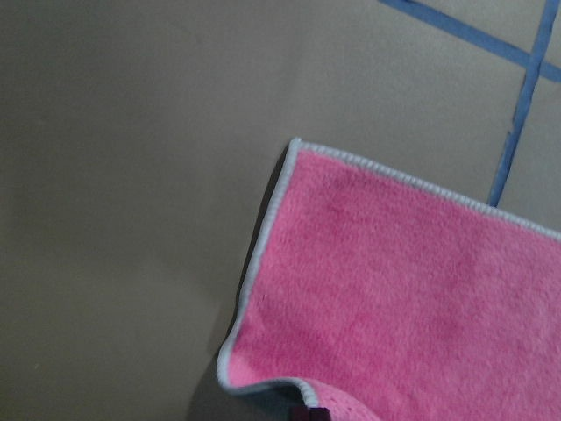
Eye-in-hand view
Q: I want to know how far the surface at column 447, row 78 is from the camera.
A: The depth is 251mm.
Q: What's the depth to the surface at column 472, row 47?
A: 254mm, roughly.
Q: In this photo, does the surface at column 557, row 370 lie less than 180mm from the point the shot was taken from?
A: no
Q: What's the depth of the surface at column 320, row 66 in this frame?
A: Close to 238mm.
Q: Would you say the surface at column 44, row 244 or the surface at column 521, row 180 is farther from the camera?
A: The surface at column 521, row 180, I'd say.
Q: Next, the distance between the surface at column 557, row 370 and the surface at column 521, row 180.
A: Around 125mm.
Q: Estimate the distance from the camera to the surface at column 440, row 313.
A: The camera is 247mm from the surface at column 440, row 313.
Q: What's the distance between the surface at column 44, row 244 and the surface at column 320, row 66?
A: About 180mm apart.
